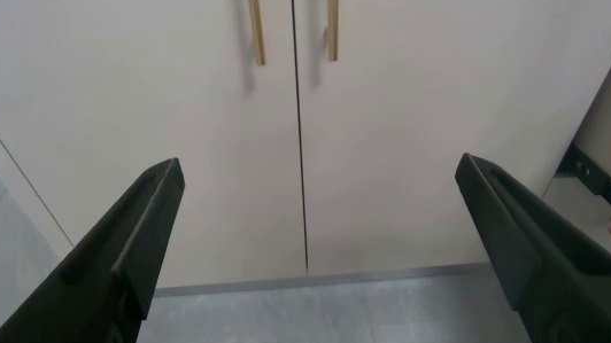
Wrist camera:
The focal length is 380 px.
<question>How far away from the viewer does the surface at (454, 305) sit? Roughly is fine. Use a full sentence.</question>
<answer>The surface at (454, 305) appears at a camera distance of 781 mm.</answer>
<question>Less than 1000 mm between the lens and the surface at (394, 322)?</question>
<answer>Yes</answer>
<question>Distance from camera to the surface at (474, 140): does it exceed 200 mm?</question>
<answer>Yes</answer>
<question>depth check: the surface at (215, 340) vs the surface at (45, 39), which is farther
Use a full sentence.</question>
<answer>Comparing how far the surface at (215, 340) and the surface at (45, 39) are from the camera, the farther is the surface at (215, 340).</answer>
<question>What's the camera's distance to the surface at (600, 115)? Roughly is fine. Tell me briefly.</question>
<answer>The surface at (600, 115) is at a depth of 503 mm.</answer>
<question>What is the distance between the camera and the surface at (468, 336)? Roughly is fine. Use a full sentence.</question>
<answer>The camera is separated from the surface at (468, 336) by 730 mm.</answer>
